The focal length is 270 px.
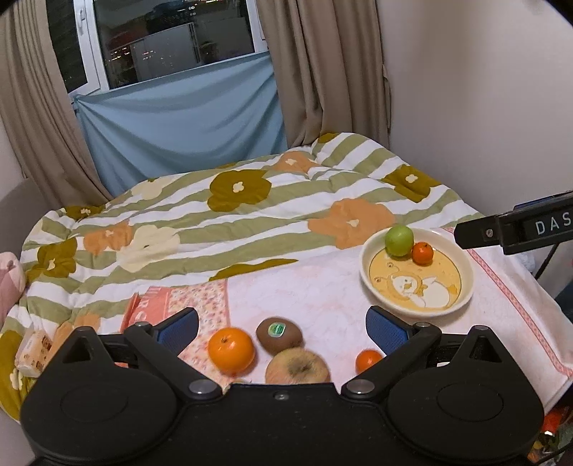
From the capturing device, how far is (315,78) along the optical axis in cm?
108.5

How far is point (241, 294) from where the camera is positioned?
431 millimetres

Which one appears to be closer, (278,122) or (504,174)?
(504,174)

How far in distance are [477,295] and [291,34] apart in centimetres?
128.7

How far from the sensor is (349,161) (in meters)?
1.15

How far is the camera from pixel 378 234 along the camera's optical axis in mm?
449

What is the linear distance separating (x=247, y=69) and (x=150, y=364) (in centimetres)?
155.6

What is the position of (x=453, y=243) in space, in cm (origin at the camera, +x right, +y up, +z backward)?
(30.4, 1.0, -40.6)

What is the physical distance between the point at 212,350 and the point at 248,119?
1.41 meters

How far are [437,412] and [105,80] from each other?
5.655 feet

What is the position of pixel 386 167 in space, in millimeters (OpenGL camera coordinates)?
(452, 353, -1065)

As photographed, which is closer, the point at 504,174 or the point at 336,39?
the point at 504,174

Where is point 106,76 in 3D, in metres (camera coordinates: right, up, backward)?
(-0.985, 0.963, -1.015)

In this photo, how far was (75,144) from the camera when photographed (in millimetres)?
1038

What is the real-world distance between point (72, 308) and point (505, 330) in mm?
1148

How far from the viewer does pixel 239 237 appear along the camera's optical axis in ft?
2.81

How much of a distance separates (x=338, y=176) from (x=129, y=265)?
2.726ft

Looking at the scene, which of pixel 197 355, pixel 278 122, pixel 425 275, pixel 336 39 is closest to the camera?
pixel 197 355

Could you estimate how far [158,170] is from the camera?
1.43 meters

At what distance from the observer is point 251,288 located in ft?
1.44

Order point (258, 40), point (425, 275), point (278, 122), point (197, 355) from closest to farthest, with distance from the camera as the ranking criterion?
point (197, 355) → point (425, 275) → point (258, 40) → point (278, 122)

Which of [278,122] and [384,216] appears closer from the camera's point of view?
[384,216]

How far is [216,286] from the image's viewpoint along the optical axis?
45.3 centimetres
